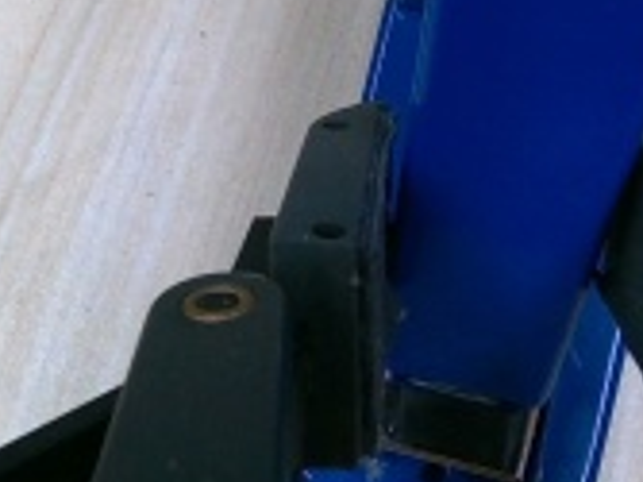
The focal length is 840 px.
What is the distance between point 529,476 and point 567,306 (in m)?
0.047

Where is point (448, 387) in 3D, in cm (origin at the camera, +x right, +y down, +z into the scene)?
(1.5, 1.8, 10.1)

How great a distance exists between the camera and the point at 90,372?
147 mm

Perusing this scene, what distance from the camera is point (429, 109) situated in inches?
3.07

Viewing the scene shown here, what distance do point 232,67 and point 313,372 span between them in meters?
0.098

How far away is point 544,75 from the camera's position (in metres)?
0.074

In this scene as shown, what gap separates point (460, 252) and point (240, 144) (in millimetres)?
77

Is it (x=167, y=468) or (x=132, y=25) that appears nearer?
(x=167, y=468)

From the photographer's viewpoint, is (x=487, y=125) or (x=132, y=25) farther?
(x=132, y=25)

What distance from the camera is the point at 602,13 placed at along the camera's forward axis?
0.069 m

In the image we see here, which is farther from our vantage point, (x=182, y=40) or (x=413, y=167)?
(x=182, y=40)

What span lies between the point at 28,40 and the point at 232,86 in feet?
0.134

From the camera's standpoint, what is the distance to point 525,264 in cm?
8.7

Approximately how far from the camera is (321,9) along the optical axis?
0.164 metres

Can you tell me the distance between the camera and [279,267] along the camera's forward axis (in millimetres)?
75

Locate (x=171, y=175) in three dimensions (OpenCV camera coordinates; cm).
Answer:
(-2.6, -1.2, 15.6)

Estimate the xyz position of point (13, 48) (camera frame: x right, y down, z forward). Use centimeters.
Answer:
(-5.8, -3.7, 16.7)

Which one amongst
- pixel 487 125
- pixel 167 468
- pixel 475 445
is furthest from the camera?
pixel 475 445

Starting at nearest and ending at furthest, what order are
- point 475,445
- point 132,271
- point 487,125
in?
point 487,125 < point 475,445 < point 132,271

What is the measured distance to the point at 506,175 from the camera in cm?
8.1

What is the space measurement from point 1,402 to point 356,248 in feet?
0.316

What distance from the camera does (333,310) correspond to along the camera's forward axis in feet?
0.241
